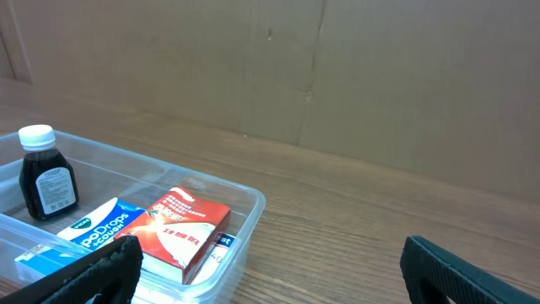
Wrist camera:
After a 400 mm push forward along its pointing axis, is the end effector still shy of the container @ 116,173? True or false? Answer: False.
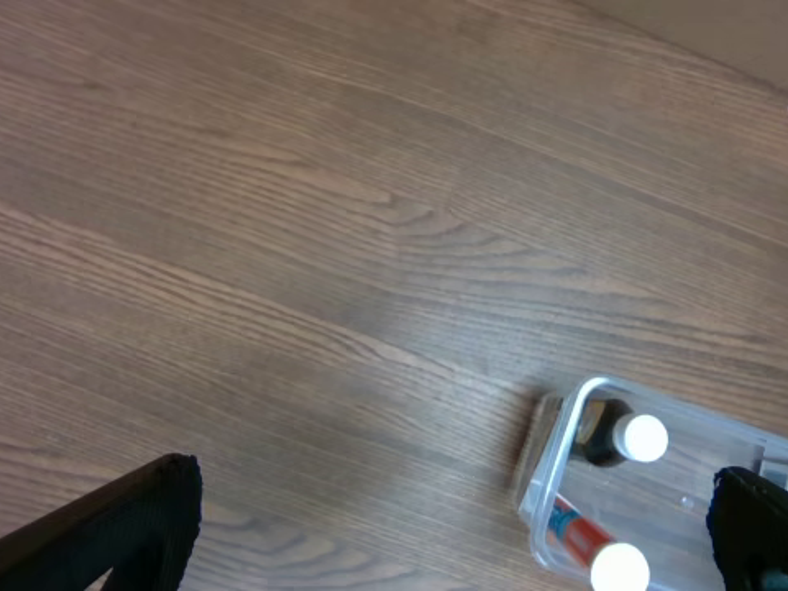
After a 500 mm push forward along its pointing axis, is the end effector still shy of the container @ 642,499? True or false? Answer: False.
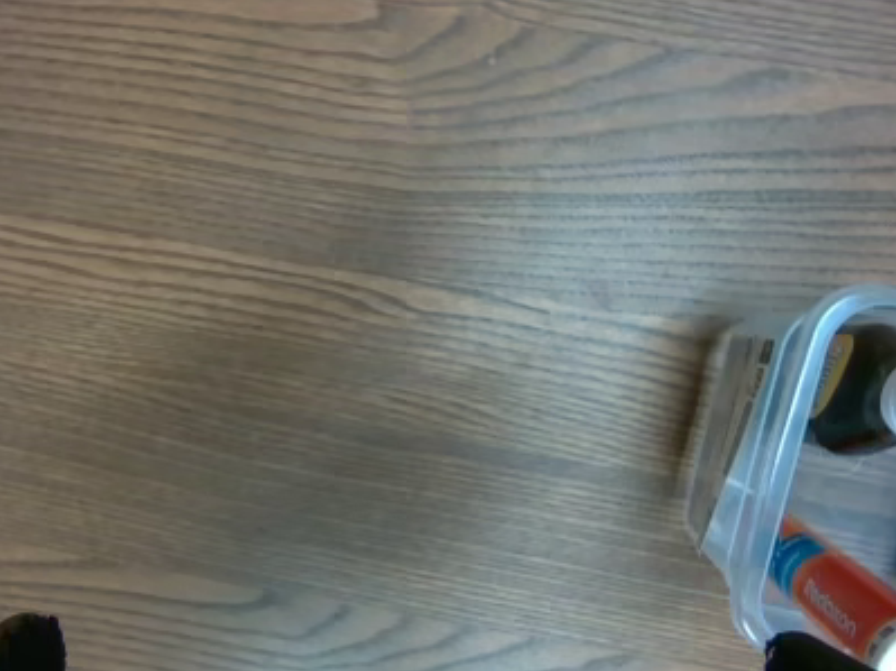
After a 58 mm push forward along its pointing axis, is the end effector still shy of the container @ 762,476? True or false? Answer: True.
